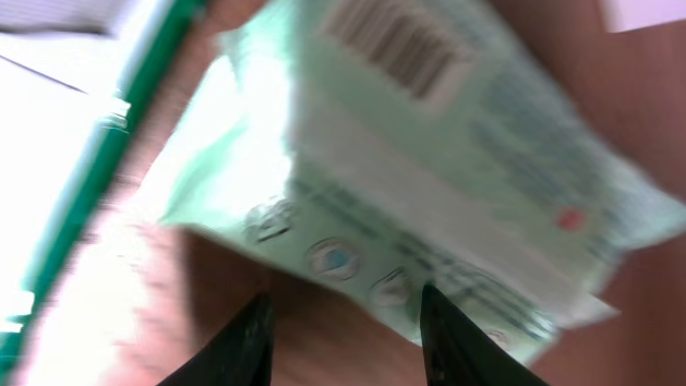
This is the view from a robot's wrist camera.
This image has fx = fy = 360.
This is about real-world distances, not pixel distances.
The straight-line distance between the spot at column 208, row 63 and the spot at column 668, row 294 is 0.203 meters.
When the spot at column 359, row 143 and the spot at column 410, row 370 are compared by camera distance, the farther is the spot at column 410, row 370.
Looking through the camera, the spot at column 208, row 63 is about 0.082 meters away.
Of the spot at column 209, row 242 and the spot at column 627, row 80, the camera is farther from the spot at column 627, row 80.
